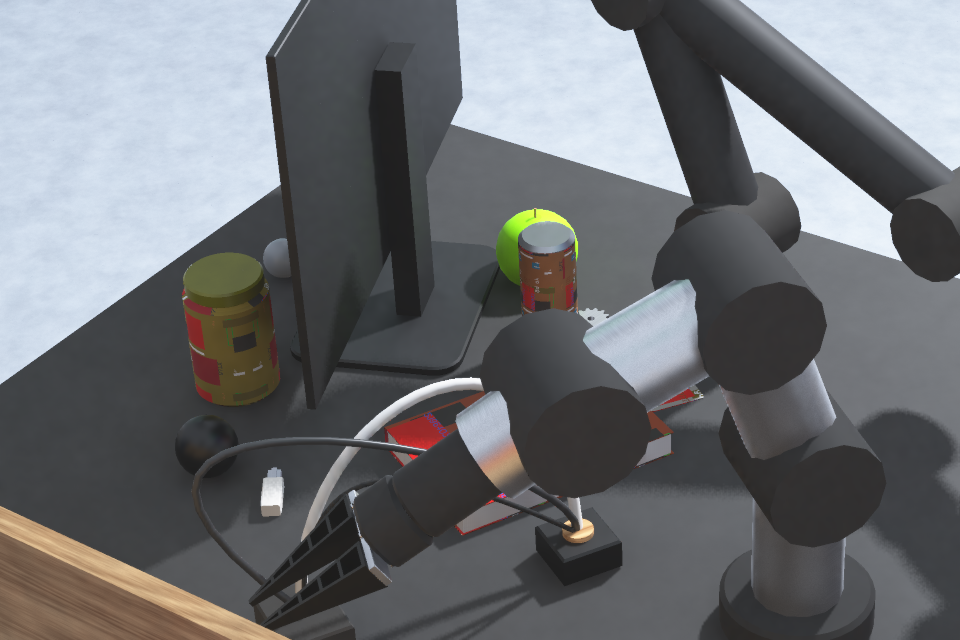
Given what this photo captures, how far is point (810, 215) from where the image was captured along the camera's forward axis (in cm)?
414.6

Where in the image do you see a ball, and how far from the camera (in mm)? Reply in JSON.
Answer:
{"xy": [205, 444], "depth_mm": 2065}

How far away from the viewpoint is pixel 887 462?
2.07 m

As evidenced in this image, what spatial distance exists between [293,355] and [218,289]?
0.15 m

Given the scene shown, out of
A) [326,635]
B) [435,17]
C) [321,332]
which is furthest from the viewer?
[435,17]

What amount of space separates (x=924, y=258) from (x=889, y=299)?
0.23m

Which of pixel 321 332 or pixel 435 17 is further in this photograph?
pixel 435 17

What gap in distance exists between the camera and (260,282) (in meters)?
2.14

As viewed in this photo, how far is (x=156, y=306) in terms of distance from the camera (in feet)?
7.67

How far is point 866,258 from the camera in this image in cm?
233.9

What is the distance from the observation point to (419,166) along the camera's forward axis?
222.2 centimetres

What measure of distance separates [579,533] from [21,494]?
1.687 feet

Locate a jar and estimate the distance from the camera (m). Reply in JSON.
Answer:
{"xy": [230, 329], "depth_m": 2.132}

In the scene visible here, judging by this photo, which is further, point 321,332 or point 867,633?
point 321,332

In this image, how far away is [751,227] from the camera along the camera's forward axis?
1716 mm

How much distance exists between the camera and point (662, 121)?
4451mm

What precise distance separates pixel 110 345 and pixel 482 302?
0.37 metres

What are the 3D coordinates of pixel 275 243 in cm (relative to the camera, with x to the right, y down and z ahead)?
(-20.5, -7.7, 234.8)

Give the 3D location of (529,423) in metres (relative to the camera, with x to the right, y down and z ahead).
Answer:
(0.034, 0.072, 1.621)
